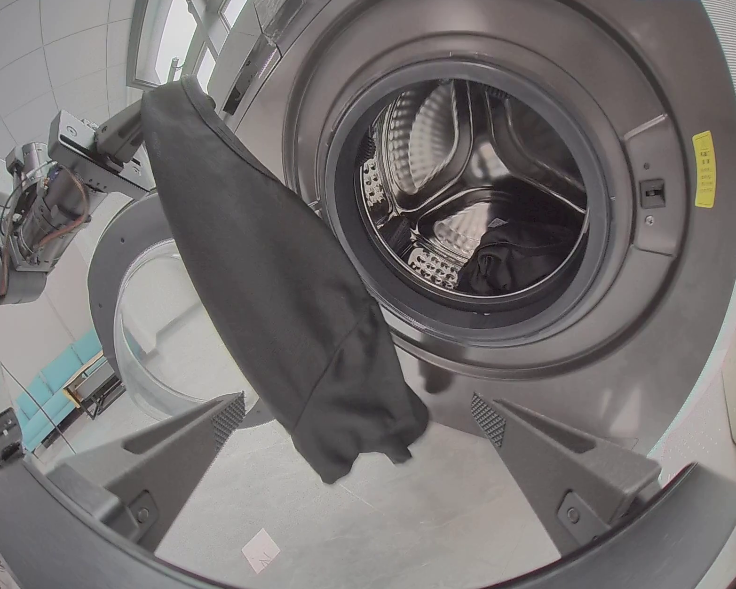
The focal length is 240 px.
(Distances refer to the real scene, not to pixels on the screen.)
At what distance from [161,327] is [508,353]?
0.488 metres

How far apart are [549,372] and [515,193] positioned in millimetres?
330

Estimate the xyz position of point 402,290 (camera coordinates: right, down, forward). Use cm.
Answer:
(5.5, -0.6, 38.2)

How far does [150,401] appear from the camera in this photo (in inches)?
12.02

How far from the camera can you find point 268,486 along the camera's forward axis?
52.2cm

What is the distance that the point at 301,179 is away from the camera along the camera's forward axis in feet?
1.023

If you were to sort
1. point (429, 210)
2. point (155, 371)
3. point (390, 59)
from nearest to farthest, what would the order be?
point (390, 59) < point (155, 371) < point (429, 210)

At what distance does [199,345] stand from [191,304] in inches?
2.68

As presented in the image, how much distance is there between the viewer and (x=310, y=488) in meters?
0.487

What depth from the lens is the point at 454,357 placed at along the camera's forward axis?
359mm

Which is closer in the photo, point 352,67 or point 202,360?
point 352,67

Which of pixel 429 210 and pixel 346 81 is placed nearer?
pixel 346 81

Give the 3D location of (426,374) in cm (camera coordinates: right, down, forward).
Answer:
(10.2, 14.0, 41.3)

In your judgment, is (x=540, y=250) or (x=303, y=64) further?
(x=540, y=250)

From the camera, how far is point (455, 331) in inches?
12.72

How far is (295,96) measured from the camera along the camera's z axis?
0.729ft

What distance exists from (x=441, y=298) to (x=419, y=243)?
0.266 meters

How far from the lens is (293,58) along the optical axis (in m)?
0.185

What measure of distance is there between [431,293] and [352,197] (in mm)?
193

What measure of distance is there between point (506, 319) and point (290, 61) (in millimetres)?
398

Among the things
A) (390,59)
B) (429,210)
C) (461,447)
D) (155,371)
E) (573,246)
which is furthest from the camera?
(429,210)

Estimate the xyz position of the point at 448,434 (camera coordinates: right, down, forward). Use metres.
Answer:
(0.176, 0.305, 0.485)

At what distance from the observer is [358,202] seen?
13.95 inches
